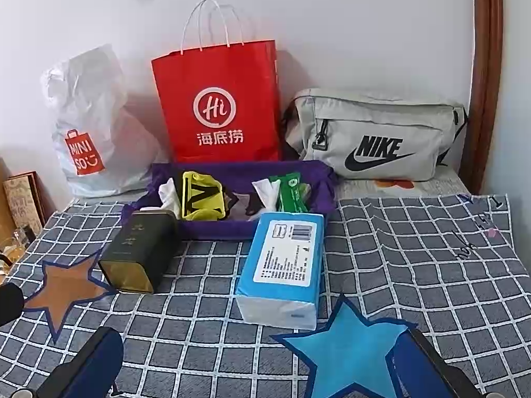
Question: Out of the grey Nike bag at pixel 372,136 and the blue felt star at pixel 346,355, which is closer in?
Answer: the blue felt star

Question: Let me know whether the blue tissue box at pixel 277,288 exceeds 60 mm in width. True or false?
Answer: true

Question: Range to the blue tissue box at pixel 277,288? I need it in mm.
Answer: 348 mm

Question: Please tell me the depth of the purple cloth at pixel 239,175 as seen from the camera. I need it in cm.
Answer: 64.8 cm

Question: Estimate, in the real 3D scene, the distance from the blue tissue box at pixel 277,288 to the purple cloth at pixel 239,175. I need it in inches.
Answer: 14.0 in

